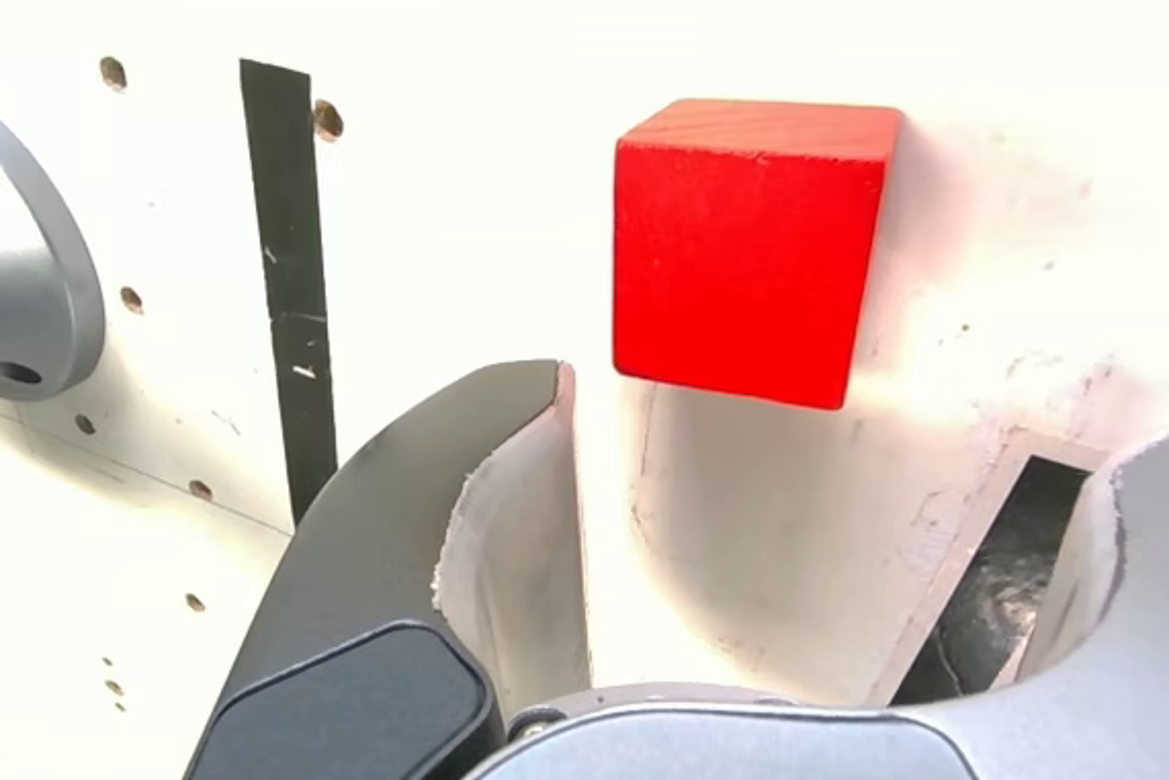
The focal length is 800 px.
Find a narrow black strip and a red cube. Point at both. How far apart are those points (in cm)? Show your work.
Narrow black strip: at (275, 93), depth ≈ 18.6 cm
Red cube: at (748, 201), depth ≈ 11.8 cm
Difference across the image ≈ 10.6 cm
Depth difference = 18.6 - 11.8 = 6.8 cm
Distance = √(difference across the image² + depth difference²) = √(10.6² + 6.8²) = 12.6 cm
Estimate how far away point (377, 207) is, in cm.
19.1
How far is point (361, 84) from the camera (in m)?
0.177
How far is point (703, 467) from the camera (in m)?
0.194
